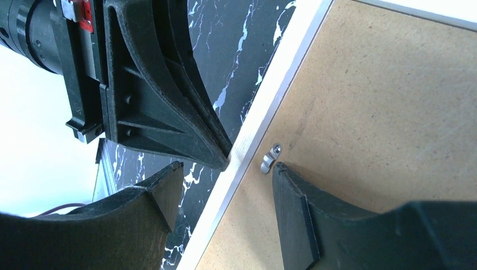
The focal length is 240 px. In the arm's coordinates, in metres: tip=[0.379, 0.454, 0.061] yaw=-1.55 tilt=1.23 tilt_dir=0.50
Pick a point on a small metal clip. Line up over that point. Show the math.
Small metal clip: pixel (270, 157)
Where the gripper would land: (260, 166)
Error right in the image: about 0.010 m
Error up in the image: about 0.006 m
Image right, in the arm's axes = (cos(yaw), sin(yaw)) = (cos(-1.55), sin(-1.55)) = (0.021, -1.000)
Image up, in the arm's axes = (-sin(yaw), cos(yaw)) = (1.000, 0.021)
Move = error right * image right + error up * image up = 0.010 * (0.021, -1.000) + 0.006 * (1.000, 0.021) = (0.006, -0.010) m
Goal = tip + move = (0.379, 0.454) + (0.006, -0.010) = (0.385, 0.444) m
Length of the move = sqrt(0.006^2 + (-0.010)^2) = 0.012 m
Already lined up (within 0.02 m)? 0.012 < 0.02, so yes
